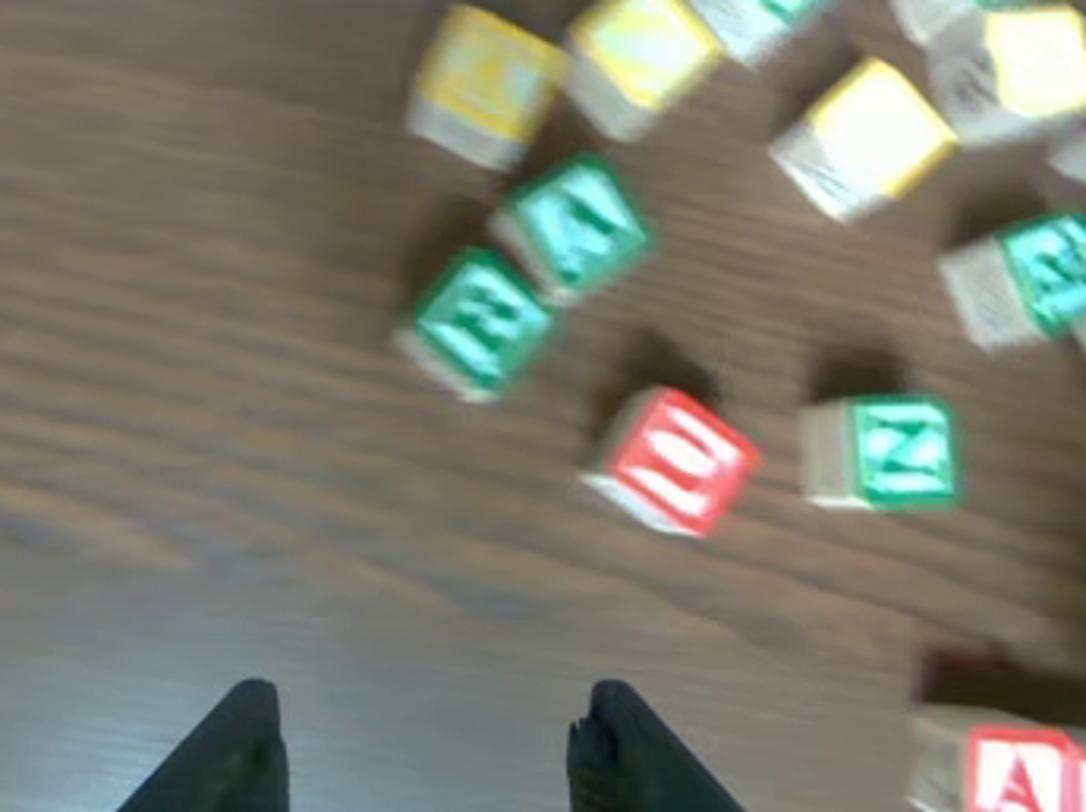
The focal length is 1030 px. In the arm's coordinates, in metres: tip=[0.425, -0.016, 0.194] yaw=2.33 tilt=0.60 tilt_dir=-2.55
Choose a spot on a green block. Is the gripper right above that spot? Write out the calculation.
Green block: pixel (483, 325)
Going straight down, the gripper lands at: (337, 592)
Offset right in the image ≈ 0.036 m
Offset up in the image ≈ 0.073 m
Image right, in the arm's axes = (cos(yaw), sin(yaw)) = (cos(2.33), sin(2.33)) = (-0.688, 0.725)
Image up, in the arm's axes = (-sin(yaw), cos(yaw)) = (-0.725, -0.688)
Move = offset right × image right + offset up × image up = 0.036 × (-0.688, 0.725) + 0.073 × (-0.725, -0.688) = (-0.078, -0.024) m
Target = tip + move = (0.425, -0.016) + (-0.078, -0.024) = (0.347, -0.040) m
Length of the move = √((-0.078)² + (-0.024)²) = 0.082 m
Lined up (within 0.02 m)? 0.082 ≥ 0.02, so no
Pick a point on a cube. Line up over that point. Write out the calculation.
Cube: pixel (643, 45)
Going straight down, the gripper lands at: (337, 592)
Offset right in the image ≈ 0.082 m
Offset up in the image ≈ 0.154 m
Image right, in the arm's axes = (cos(yaw), sin(yaw)) = (cos(2.33), sin(2.33)) = (-0.688, 0.725)
Image up, in the arm's axes = (-sin(yaw), cos(yaw)) = (-0.725, -0.688)
Move = offset right × image right + offset up × image up = 0.082 × (-0.688, 0.725) + 0.154 × (-0.725, -0.688) = (-0.168, -0.047) m
Target = tip + move = (0.425, -0.016) + (-0.168, -0.047) = (0.257, -0.063) m
Length of the move = √((-0.168)² + (-0.047)²) = 0.174 m
Lined up already (within 0.02 m)? 0.174 ≥ 0.02, so no
